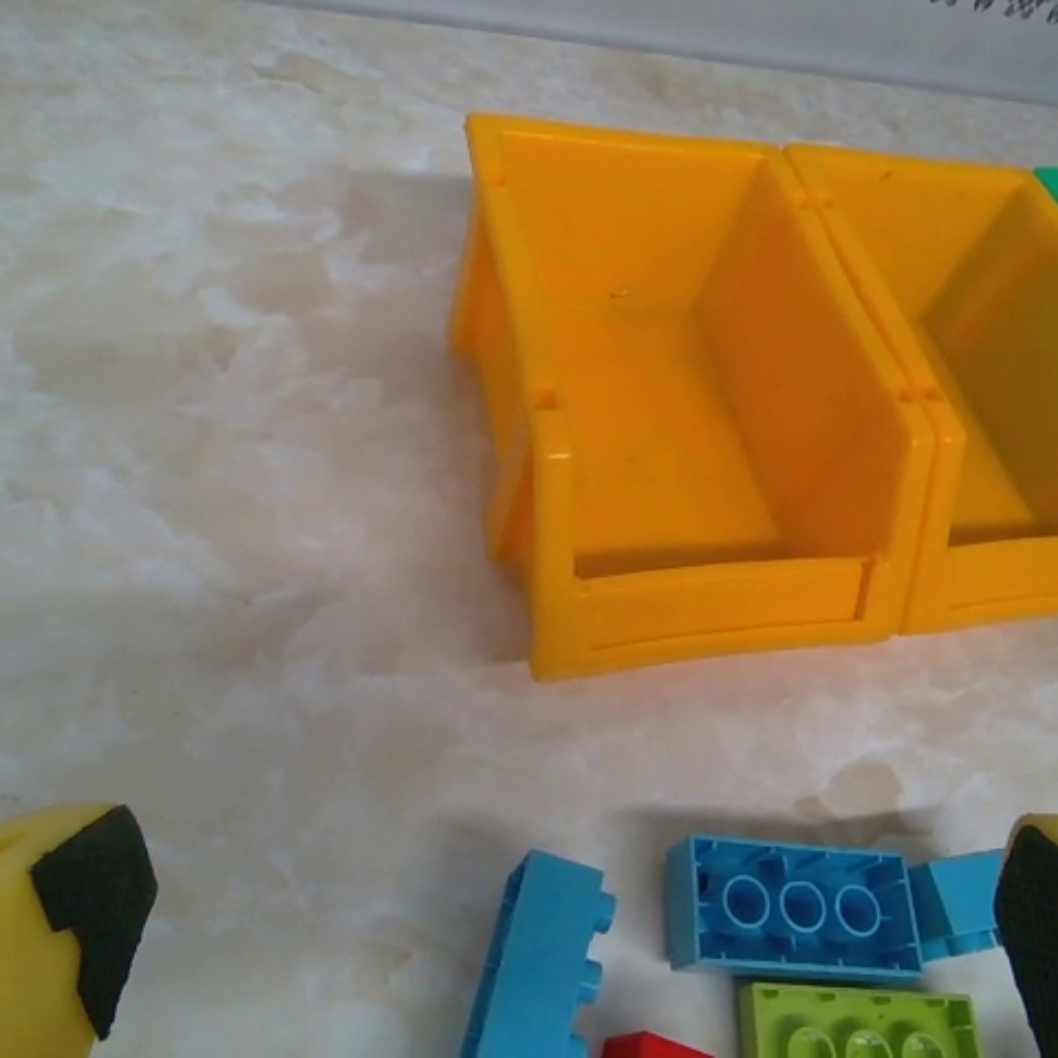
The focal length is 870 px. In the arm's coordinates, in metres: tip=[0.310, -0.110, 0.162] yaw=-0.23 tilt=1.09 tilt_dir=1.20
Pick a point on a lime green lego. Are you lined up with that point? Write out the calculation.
Lime green lego: at (785, 1019)
Where the gripper would land if lowered straight down: (408, 1013)
Gap right in the picture ~ 0.096 m
Gap up in the picture ~ 0.001 m
Picture right, in the arm's axes = (cos(yaw), sin(yaw)) = (cos(-0.23), sin(-0.23)) = (0.974, -0.228)
Picture up, in the arm's axes = (-sin(yaw), cos(yaw)) = (0.228, 0.974)
Move = gap right * picture right + gap up * picture up = 0.096 * (0.974, -0.228) + 0.001 * (0.228, 0.974) = (0.094, -0.021) m
Target = tip + move = (0.310, -0.110) + (0.094, -0.021) = (0.404, -0.131) m
Length of the move = sqrt(0.094**2 + (-0.021)**2) = 0.096 m
Lined up (within 0.02 m)? 0.096 >= 0.02, so no
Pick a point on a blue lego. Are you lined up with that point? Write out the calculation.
Blue lego: at (770, 913)
Where the gripper would land if lowered straight down: (408, 1013)
Gap right in the picture ~ 0.090 m
Gap up in the picture ~ 0.024 m
Picture right, in the arm's axes = (cos(yaw), sin(yaw)) = (cos(-0.23), sin(-0.23)) = (0.974, -0.228)
Picture up, in the arm's axes = (-sin(yaw), cos(yaw)) = (0.228, 0.974)
Move = gap right * picture right + gap up * picture up = 0.090 * (0.974, -0.228) + 0.024 * (0.228, 0.974) = (0.093, 0.003) m
Target = tip + move = (0.310, -0.110) + (0.093, 0.003) = (0.403, -0.107) m
Length of the move = sqrt(0.093**2 + 0.003**2) = 0.093 m
Lined up (within 0.02 m)? 0.093 >= 0.02, so no
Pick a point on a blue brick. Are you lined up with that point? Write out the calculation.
Blue brick: at (953, 891)
Where the gripper would land if lowered straight down: (408, 1013)
Gap right in the picture ~ 0.138 m
Gap up in the picture ~ 0.030 m
Picture right, in the arm's axes = (cos(yaw), sin(yaw)) = (cos(-0.23), sin(-0.23)) = (0.974, -0.228)
Picture up, in the arm's axes = (-sin(yaw), cos(yaw)) = (0.228, 0.974)
Move = gap right * picture right + gap up * picture up = 0.138 * (0.974, -0.228) + 0.030 * (0.228, 0.974) = (0.141, -0.002) m
Target = tip + move = (0.310, -0.110) + (0.141, -0.002) = (0.451, -0.112) m
Length of the move = sqrt(0.141**2 + (-0.002)**2) = 0.141 m
Lined up (within 0.02 m)? 0.141 >= 0.02, so no
